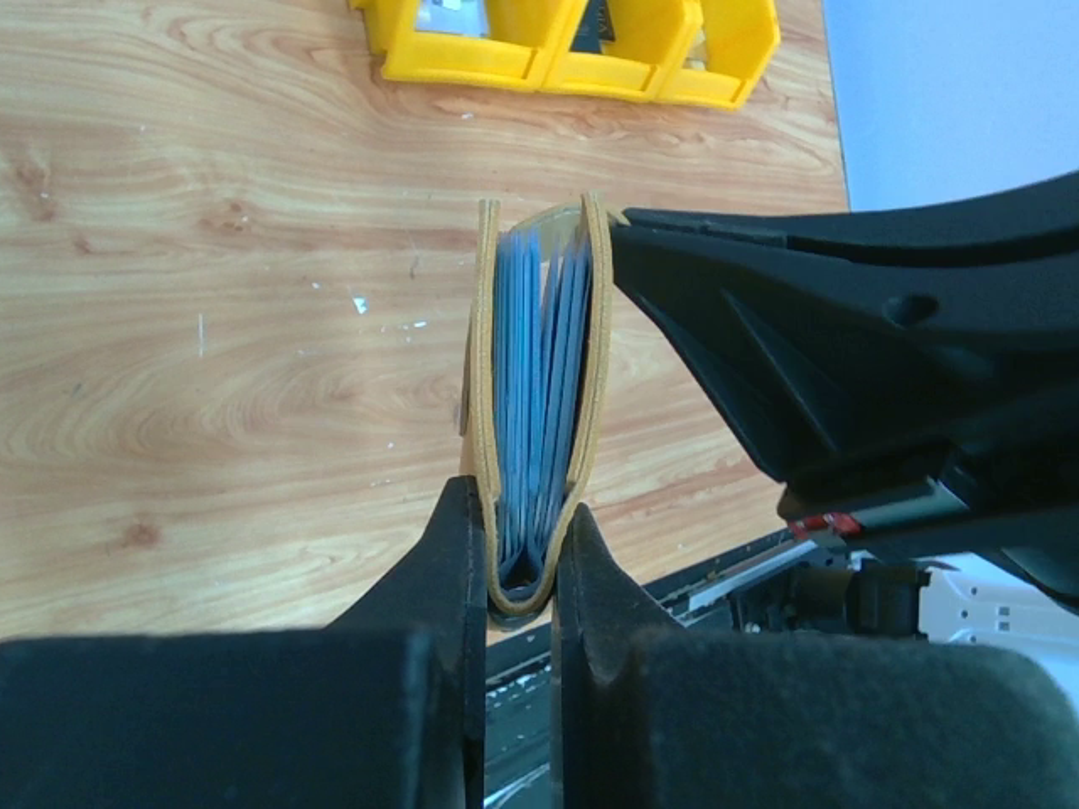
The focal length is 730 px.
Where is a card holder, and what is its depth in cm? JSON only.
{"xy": [540, 324], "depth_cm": 12.4}
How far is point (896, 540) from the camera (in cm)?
16.3
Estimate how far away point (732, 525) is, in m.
0.644
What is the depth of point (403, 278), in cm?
45.2
